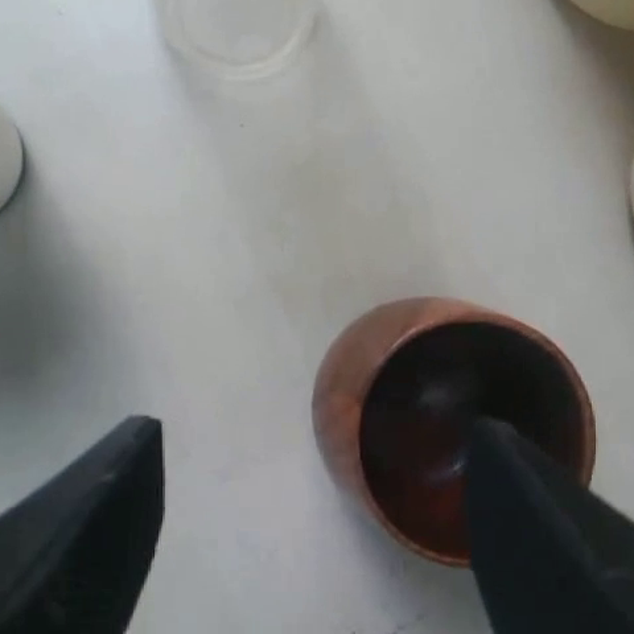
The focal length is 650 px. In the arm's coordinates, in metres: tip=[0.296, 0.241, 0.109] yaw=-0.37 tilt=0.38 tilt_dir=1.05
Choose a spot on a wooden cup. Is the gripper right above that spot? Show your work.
Wooden cup: at (422, 366)
Where the gripper would land: (294, 381)
Gap right in the picture ≈ 0.047 m
Gap up in the picture ≈ 0.007 m
Picture right, in the arm's axes = (cos(yaw), sin(yaw)) = (cos(-0.37), sin(-0.37)) = (0.932, -0.362)
Picture up, in the arm's axes = (-sin(yaw), cos(yaw)) = (0.362, 0.932)
Move = gap right × picture right + gap up × picture up = 0.047 × (0.932, -0.362) + 0.007 × (0.362, 0.932) = (0.046, -0.010) m
New position = tip + move = (0.296, 0.241) + (0.046, -0.010) = (0.342, 0.231) m
Length of the move = √(0.046² + (-0.010)²) = 0.047 m
Lined up (within 0.02 m)? 0.047 ≥ 0.02, so no
